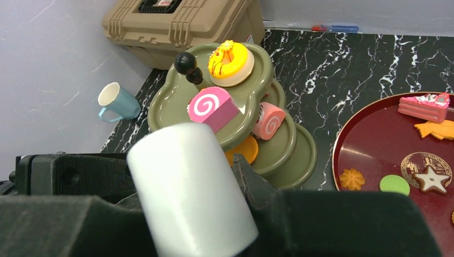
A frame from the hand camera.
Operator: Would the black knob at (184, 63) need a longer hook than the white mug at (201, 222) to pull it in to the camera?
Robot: Yes.
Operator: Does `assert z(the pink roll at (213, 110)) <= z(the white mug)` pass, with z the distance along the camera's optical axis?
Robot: No.
